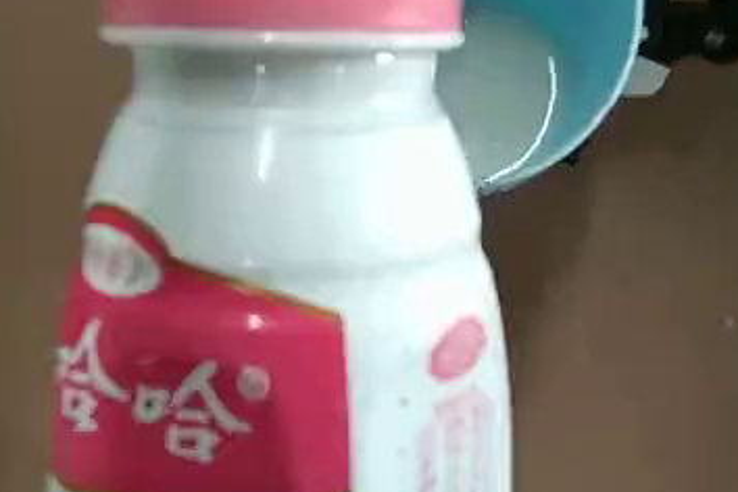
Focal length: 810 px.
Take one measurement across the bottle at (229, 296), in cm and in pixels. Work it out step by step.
Actual size ≈ 4.7 cm
Edges: (69, 296), (495, 296)
Size in the image = 495 − 69 = 426 px
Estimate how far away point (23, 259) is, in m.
0.270
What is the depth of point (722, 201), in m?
0.254
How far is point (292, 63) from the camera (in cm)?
8.0
